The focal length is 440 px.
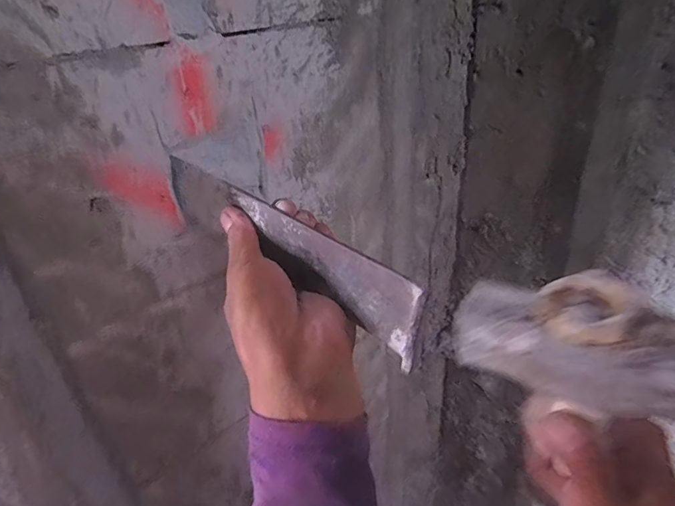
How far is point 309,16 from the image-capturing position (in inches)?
15.20

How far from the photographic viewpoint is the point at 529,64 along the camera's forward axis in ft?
1.629

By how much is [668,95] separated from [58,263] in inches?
21.37

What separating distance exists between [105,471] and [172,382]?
0.336ft

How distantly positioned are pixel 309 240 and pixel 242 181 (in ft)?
0.564

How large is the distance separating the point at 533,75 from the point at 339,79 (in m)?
0.222

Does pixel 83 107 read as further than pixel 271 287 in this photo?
Yes

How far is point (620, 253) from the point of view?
20.08 inches

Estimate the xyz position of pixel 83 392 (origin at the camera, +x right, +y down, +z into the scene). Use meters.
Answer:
(-0.221, 0.121, 0.359)

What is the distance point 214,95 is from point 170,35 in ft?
0.179

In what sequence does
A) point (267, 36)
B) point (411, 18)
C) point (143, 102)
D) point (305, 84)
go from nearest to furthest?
point (143, 102)
point (267, 36)
point (305, 84)
point (411, 18)

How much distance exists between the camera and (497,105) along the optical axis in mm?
541

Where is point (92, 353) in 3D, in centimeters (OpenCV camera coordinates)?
(-20.8, 8.5, 35.2)

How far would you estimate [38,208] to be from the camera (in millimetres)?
290

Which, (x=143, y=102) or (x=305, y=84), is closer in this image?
(x=143, y=102)

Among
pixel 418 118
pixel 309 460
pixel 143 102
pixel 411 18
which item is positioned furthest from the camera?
pixel 418 118

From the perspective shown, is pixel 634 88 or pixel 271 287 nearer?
pixel 271 287

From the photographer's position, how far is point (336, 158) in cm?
46.6

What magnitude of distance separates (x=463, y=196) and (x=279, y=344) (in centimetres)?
46.6

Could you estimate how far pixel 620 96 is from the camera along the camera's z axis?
44.7 centimetres

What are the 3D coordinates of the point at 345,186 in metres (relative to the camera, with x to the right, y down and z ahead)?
(0.008, -0.075, 0.493)

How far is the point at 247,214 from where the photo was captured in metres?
0.299

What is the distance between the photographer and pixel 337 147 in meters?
0.461
